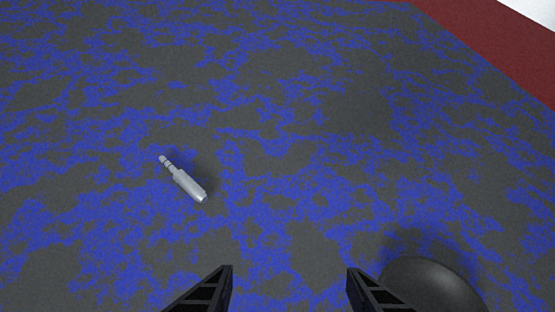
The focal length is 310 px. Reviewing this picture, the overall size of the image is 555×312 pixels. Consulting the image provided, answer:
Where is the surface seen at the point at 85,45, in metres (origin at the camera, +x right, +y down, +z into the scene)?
(-0.281, -0.162, 0.462)

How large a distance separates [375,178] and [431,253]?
0.09 m

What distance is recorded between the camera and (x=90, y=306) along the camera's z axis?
0.22m

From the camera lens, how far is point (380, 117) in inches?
16.95

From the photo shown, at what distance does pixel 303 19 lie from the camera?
0.64m

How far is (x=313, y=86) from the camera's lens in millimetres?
464

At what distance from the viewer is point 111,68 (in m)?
0.43

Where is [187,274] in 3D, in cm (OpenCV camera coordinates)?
(-7.0, 9.3, 24.7)

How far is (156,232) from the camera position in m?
0.27

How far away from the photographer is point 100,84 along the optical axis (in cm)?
40.1

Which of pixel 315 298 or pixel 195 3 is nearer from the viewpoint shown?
pixel 315 298

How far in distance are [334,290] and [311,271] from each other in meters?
0.02

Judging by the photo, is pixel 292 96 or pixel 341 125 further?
pixel 292 96

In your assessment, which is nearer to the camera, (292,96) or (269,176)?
(269,176)

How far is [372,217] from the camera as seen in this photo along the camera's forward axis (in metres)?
0.31

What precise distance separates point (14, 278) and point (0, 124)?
0.19m

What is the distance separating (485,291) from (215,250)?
0.763 feet
